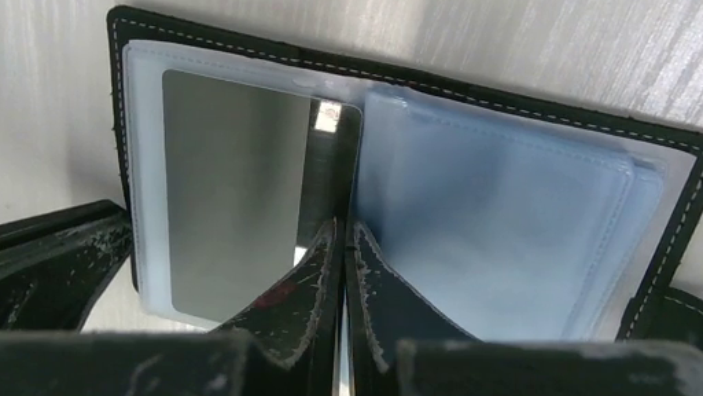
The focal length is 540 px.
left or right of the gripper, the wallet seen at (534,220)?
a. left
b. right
b.
